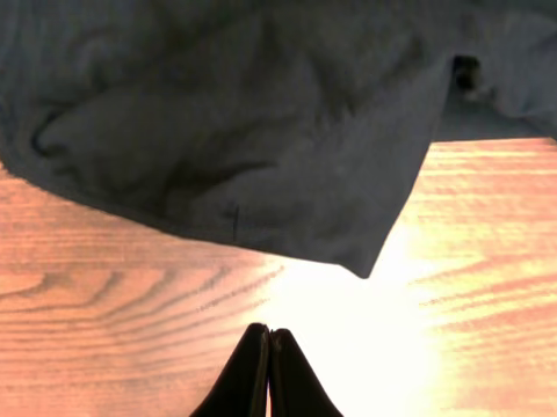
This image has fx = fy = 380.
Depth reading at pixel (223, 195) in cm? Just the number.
19.6

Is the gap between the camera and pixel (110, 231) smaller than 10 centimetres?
no

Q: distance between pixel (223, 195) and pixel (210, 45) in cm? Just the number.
7.2

